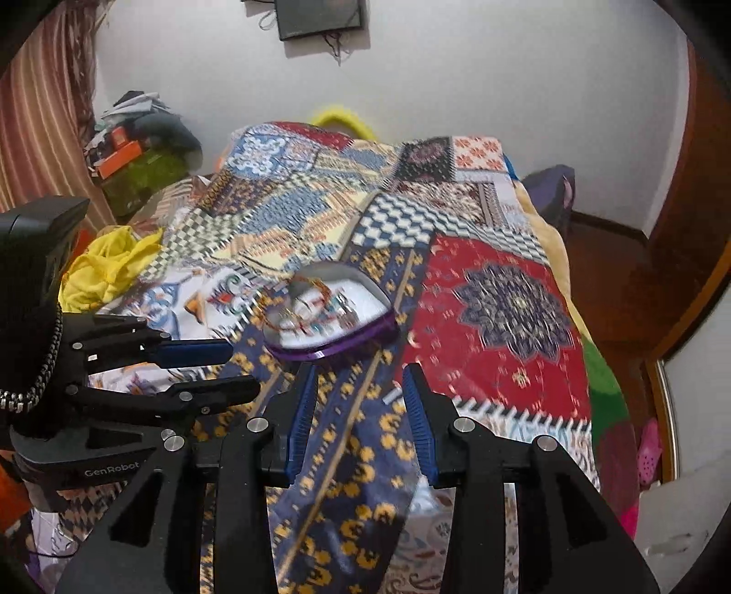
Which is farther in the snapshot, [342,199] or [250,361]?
[342,199]

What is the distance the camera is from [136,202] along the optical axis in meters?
1.209

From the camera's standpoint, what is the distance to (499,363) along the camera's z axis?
18.2 centimetres

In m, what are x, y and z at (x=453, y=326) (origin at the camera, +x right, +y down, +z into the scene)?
(0.077, 0.019, 0.216)

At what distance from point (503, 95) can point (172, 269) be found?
4.729 feet

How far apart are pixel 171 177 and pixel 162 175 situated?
0.246 ft

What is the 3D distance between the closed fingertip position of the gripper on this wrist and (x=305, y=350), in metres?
0.070

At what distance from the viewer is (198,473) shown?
0.201 feet

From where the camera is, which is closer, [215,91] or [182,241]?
[182,241]

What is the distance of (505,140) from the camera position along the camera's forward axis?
3.587ft

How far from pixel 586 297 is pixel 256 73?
1943mm

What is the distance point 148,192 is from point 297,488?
1.727 metres

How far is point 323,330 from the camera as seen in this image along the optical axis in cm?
21.3

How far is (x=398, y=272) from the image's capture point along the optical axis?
270mm

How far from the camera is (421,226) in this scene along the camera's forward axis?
32.1 cm

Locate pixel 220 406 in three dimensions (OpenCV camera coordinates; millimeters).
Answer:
(-71, 55, 129)

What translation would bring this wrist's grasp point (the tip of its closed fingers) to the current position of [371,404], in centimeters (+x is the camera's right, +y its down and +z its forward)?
(0.8, 3.2, 5.1)

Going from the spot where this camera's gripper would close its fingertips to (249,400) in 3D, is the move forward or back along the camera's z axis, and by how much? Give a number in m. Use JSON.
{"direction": "forward", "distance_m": 0.020}

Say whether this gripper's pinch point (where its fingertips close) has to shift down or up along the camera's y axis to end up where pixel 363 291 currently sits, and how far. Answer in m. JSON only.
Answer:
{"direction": "up", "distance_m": 0.045}

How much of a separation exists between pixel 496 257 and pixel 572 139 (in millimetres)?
1414

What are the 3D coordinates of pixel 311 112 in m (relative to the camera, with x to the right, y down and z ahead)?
(-0.231, -0.966, 1.193)

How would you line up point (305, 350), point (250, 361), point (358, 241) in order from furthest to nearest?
1. point (358, 241)
2. point (250, 361)
3. point (305, 350)

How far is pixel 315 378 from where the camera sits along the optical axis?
0.367 feet

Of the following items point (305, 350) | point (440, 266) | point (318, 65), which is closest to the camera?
point (305, 350)

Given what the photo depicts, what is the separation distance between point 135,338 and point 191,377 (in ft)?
0.288

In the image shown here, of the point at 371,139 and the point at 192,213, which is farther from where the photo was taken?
the point at 371,139

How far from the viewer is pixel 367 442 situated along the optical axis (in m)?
0.161
